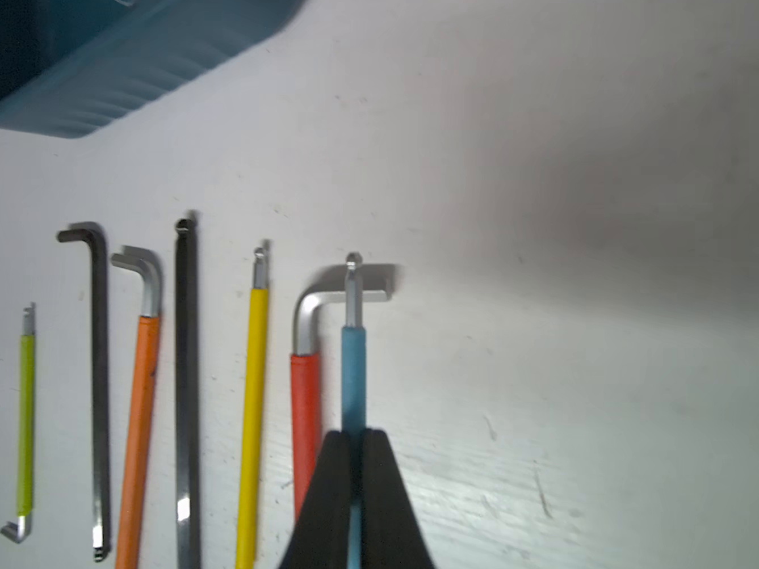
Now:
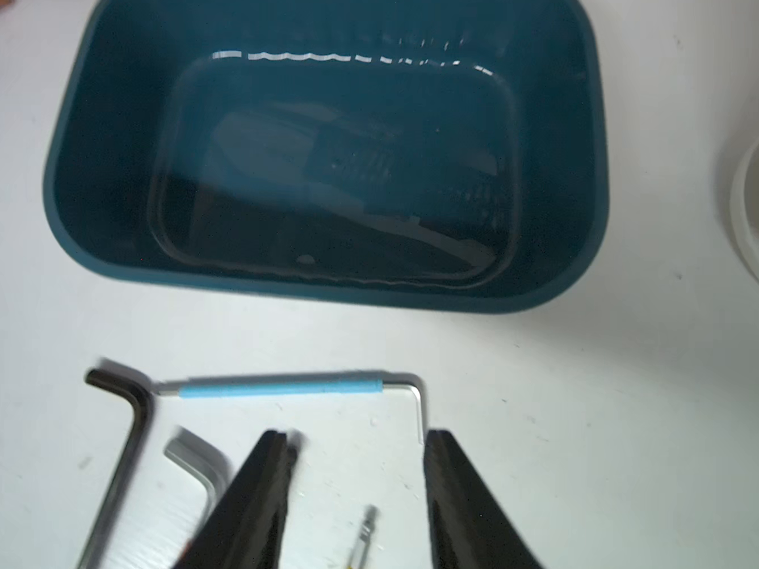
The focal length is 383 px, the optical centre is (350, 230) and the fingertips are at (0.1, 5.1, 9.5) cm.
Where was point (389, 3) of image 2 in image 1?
out of view
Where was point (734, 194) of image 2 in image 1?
out of view
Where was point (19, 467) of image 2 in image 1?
[51, 314]
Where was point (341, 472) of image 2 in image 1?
[228, 224]
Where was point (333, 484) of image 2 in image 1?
[225, 235]
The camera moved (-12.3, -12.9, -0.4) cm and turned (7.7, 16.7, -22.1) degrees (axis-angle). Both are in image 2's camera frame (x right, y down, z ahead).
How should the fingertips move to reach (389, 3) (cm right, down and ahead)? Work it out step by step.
In image 1: out of view, so can't triangulate
Depth ≈ 22.3 cm
Right of the camera ≈ 2.3 cm
Down from the camera ≈ -12.4 cm
From the fingertips = (right, down, depth) - fingertips = (2.3, -12.4, 22.3) - (0.1, 5.1, 9.5) = (2.2, -17.5, 12.8) cm
Between the fingers? no
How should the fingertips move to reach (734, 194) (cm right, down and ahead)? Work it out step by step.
In image 1: out of view, so can't triangulate
Depth ≈ 21.0 cm
Right of the camera ≈ 21.2 cm
Down from the camera ≈ -1.8 cm
From the fingertips = (right, down, depth) - fingertips = (21.2, -1.8, 21.0) - (0.1, 5.1, 9.5) = (21.1, -6.9, 11.5) cm
Between the fingers? no
